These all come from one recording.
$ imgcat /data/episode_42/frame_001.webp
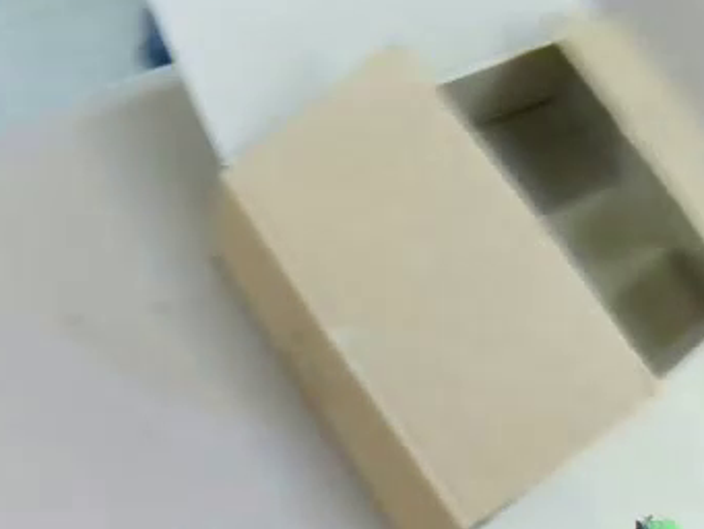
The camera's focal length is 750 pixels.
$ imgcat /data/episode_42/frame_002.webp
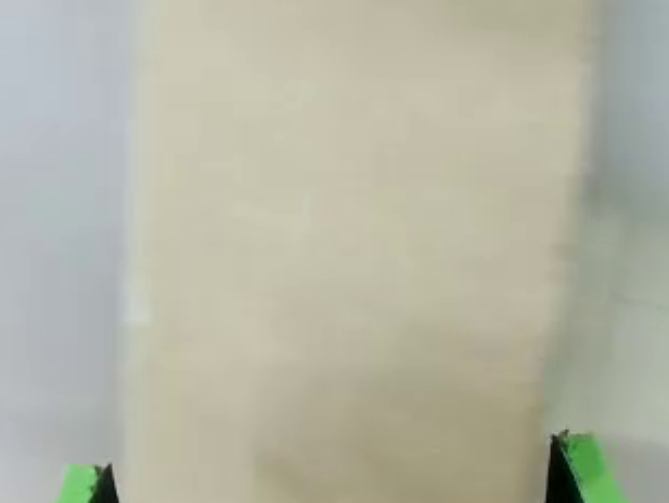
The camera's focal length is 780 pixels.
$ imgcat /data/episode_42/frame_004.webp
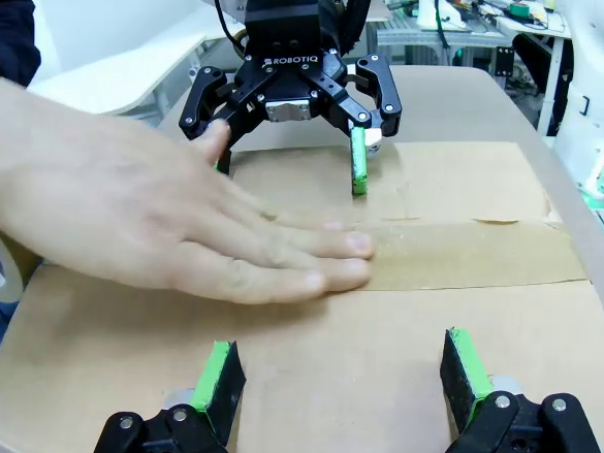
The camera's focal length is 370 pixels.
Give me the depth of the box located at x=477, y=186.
22.4 cm

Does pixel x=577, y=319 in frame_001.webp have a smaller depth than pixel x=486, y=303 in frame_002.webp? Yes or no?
no

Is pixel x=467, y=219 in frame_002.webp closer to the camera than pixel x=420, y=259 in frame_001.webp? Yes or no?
yes

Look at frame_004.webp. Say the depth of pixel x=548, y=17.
133.8 cm

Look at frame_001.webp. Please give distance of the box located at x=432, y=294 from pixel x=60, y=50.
158.5 cm

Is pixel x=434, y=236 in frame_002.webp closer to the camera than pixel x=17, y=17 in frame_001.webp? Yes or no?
yes

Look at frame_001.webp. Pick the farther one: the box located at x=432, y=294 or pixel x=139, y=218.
pixel x=139, y=218

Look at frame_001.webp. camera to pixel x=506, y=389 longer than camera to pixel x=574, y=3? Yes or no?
no

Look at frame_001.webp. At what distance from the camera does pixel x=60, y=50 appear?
167.7 cm

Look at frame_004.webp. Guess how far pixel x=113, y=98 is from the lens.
75.1 cm

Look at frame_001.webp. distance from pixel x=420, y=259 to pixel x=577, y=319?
8.7 cm

